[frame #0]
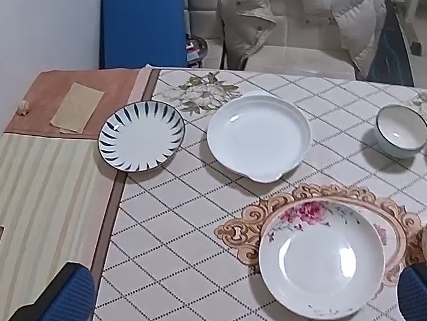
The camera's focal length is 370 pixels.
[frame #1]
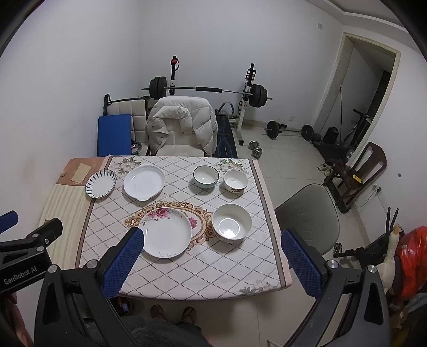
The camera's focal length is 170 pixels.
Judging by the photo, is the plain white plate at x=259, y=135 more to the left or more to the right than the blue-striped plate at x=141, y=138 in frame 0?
Right
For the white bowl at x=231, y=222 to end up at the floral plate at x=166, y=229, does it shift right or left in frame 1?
Left
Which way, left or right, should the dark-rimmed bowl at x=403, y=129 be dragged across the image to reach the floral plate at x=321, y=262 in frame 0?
Left
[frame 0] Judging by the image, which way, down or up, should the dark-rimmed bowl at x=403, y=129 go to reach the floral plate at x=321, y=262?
Down
